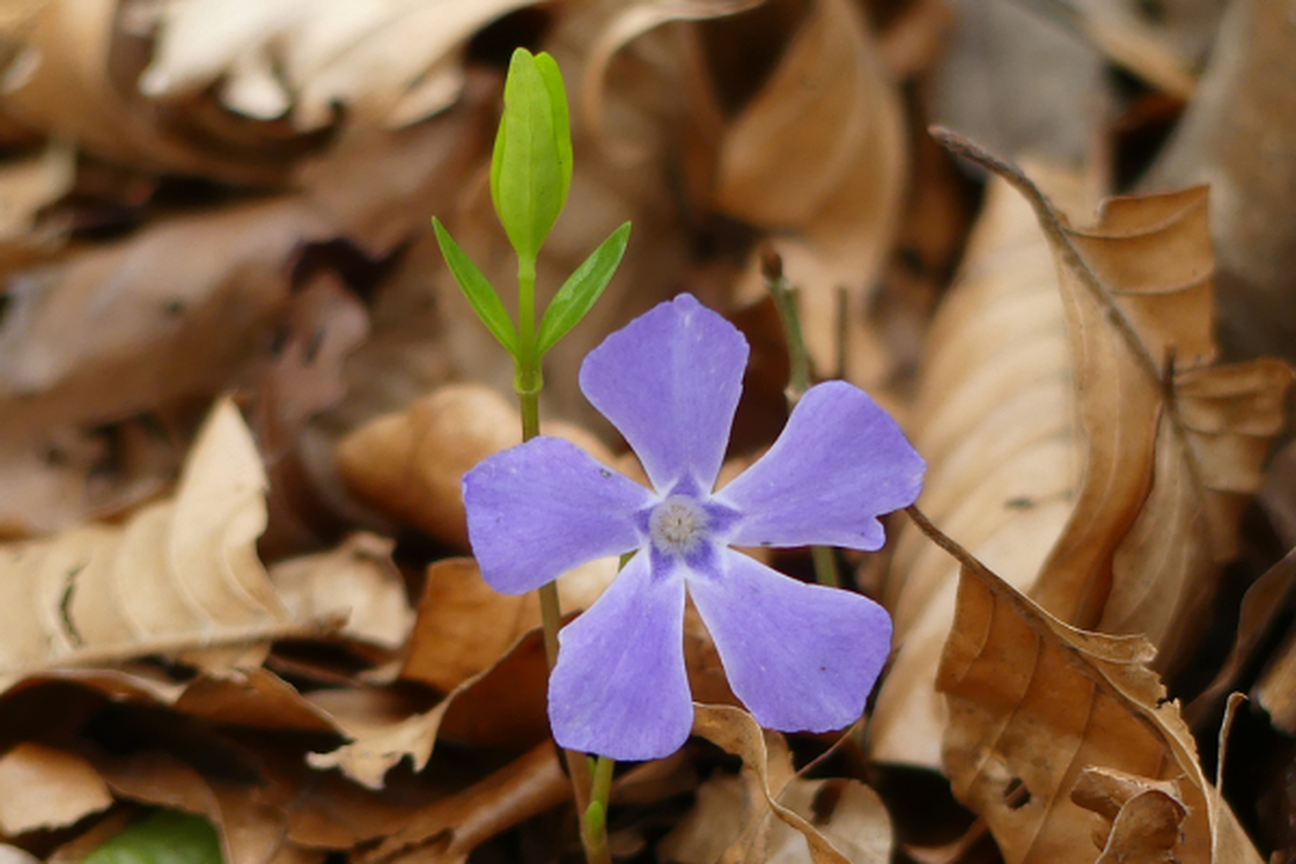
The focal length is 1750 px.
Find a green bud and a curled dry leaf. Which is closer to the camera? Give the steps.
Green bud: at (532, 152), depth ≈ 12.0 cm
Curled dry leaf: at (1119, 433), depth ≈ 14.3 cm
Comparison: 12.0 < 14.3
Answer: green bud
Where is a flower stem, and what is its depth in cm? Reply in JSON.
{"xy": [532, 428], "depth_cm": 12.4}
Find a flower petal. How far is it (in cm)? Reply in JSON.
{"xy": [826, 476], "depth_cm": 12.2}
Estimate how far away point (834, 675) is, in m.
0.120
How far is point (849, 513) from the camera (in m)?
0.121
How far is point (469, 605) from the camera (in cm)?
15.0
